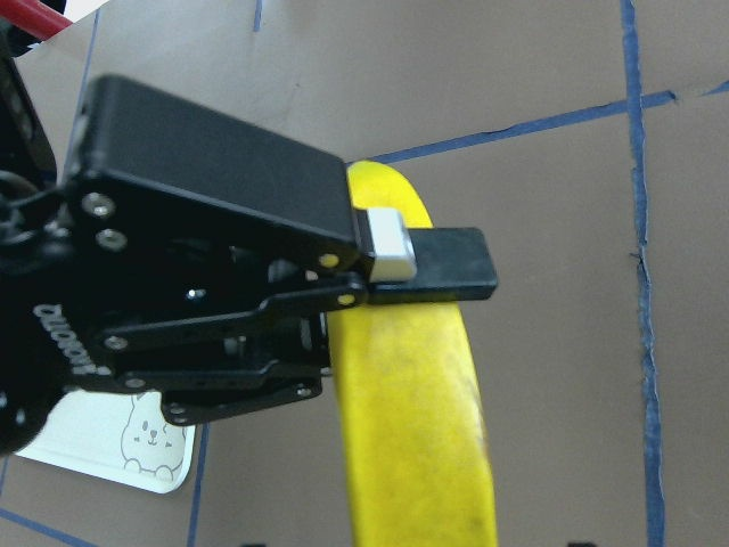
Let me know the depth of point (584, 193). approx. 14.7 in
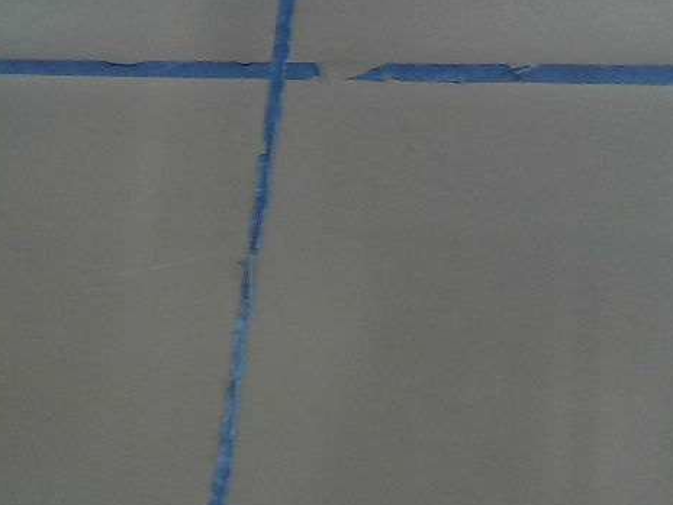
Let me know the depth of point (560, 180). approx. 13.1 in
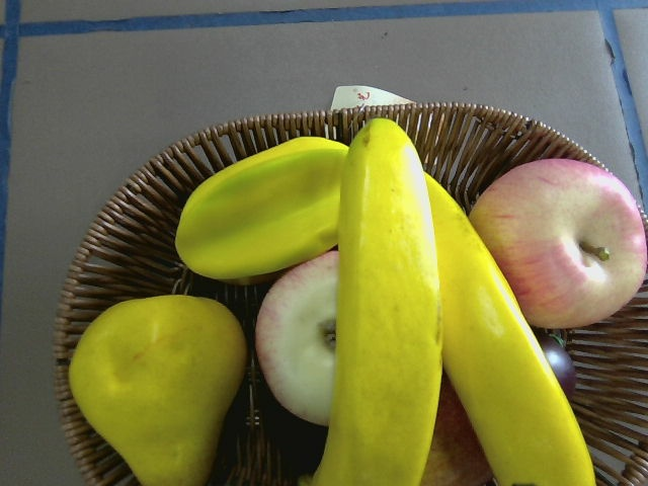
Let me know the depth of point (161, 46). approx. 12.0 in
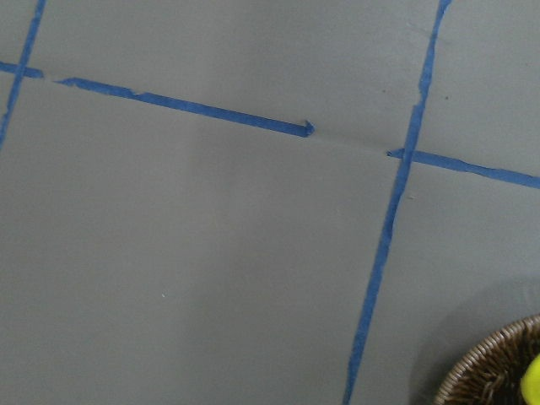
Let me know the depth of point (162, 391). approx. 14.1 in
